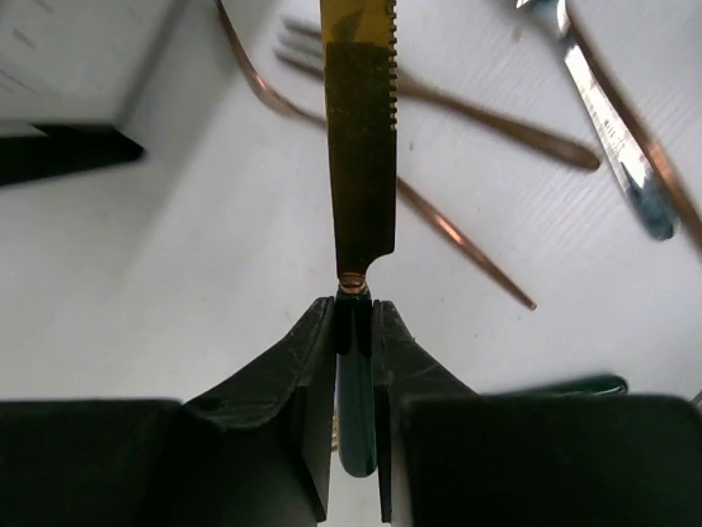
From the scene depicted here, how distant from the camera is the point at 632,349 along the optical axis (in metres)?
0.27

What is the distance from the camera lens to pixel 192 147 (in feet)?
0.83

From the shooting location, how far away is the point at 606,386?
10.61 inches

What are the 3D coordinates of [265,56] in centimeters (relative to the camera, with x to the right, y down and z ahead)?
(-4.1, -9.9, 23.8)

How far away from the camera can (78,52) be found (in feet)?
0.54

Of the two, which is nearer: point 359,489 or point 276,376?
point 276,376

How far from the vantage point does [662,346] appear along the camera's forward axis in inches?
10.56

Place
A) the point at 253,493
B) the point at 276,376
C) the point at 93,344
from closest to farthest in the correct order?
the point at 253,493 < the point at 276,376 < the point at 93,344

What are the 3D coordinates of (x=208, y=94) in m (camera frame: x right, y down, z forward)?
(-0.070, -0.083, 0.245)

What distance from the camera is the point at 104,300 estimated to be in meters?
0.28

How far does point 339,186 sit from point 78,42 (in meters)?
0.11

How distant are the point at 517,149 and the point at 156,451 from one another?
240 mm

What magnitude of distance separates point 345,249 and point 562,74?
0.17 m

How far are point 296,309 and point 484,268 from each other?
0.339 feet

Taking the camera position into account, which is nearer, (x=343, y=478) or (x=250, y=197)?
(x=250, y=197)

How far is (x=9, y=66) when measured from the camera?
0.449ft

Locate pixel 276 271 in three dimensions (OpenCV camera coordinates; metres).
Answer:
(-0.040, 0.004, 0.268)

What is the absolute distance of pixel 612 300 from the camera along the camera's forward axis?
263 millimetres

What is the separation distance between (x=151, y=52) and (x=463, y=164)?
15.2 cm

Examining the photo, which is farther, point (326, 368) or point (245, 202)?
point (245, 202)

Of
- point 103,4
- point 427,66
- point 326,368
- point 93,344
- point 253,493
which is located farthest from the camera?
point 93,344

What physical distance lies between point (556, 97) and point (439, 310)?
12.3 cm

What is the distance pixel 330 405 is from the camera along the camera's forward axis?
12.2 centimetres
